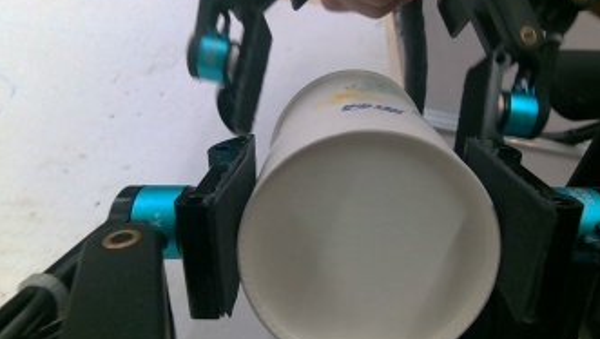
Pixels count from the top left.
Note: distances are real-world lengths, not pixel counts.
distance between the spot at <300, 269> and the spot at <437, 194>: 0.031 m
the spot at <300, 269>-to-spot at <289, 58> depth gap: 0.296 m
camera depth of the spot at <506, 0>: 0.116 m
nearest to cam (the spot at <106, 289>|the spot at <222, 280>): the spot at <106, 289>
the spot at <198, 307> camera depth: 0.082 m
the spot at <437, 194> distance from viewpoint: 0.076 m
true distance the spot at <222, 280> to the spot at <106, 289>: 0.025 m
